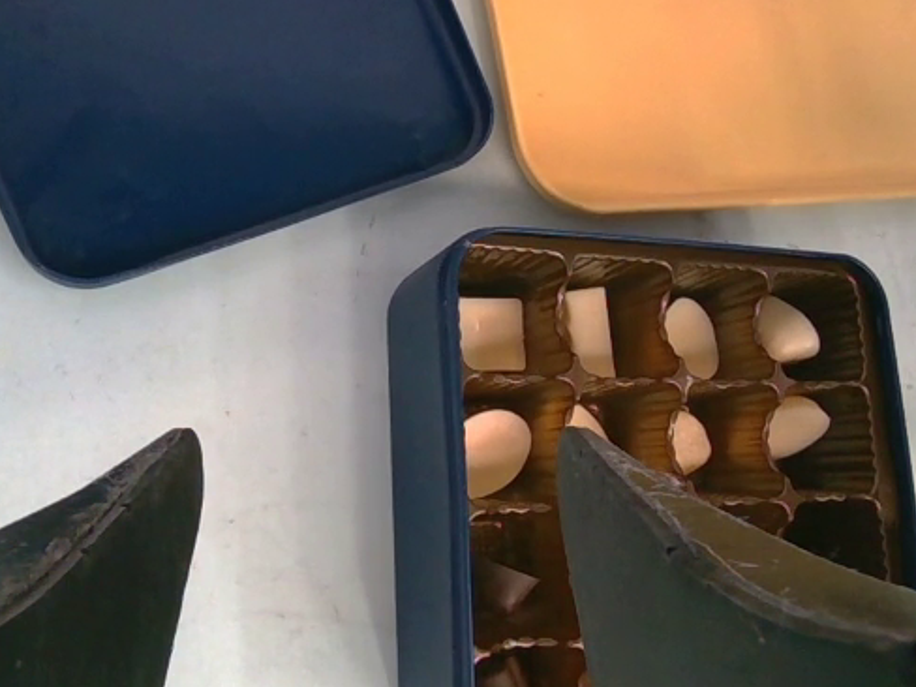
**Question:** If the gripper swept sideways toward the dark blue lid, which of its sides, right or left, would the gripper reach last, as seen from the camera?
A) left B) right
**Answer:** A

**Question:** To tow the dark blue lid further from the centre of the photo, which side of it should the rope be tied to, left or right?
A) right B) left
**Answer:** B

